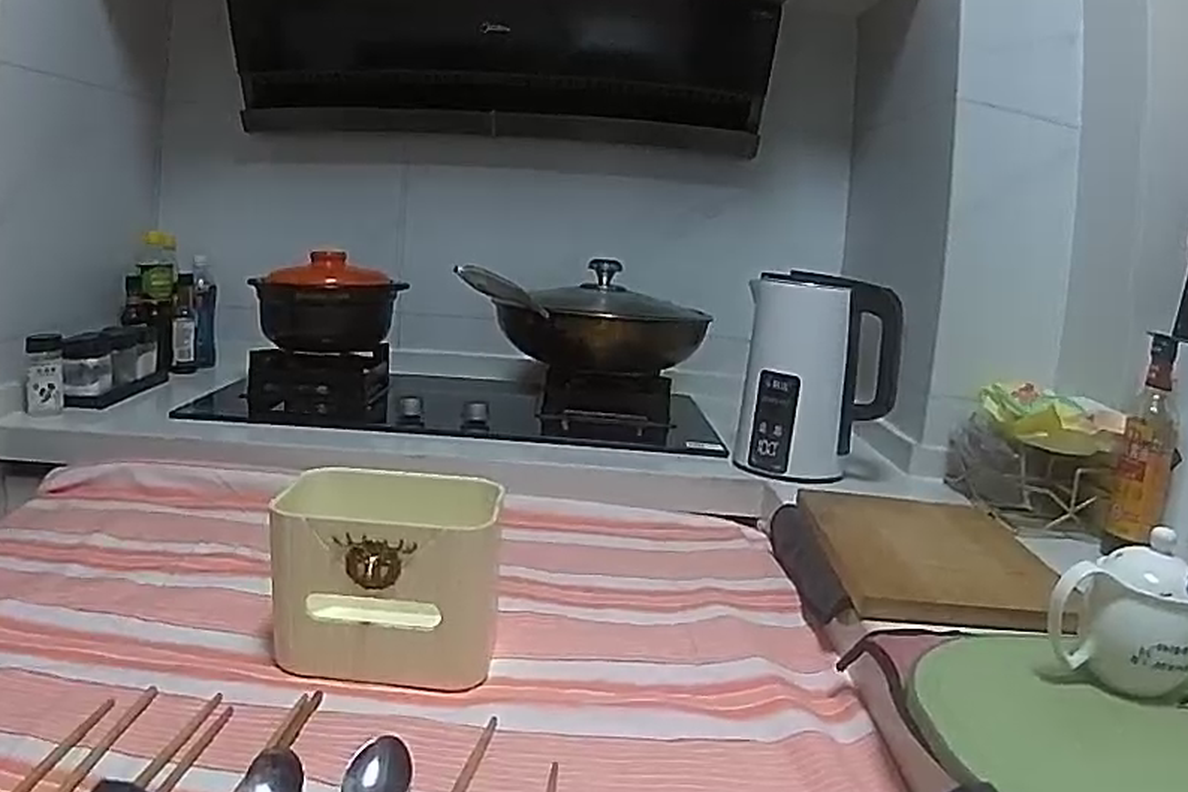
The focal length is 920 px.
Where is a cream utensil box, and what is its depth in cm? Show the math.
Position in the image: (379, 562)
Endpoints: (271, 571), (497, 586)
Size in the image = √((497 − 271)² + (586 − 571)²) = 226 px
True size ≈ 16.1 cm
Depth = focal length × true size / size in the image = 920 × 16.1 / 226 = 65.5 cm
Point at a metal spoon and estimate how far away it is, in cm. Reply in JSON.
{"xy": [379, 771], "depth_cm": 51.4}
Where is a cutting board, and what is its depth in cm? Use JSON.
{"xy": [902, 554], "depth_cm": 76.6}
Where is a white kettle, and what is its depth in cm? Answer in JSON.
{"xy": [802, 406], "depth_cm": 104.2}
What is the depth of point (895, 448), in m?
1.198
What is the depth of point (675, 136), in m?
1.502
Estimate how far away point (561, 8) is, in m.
1.279
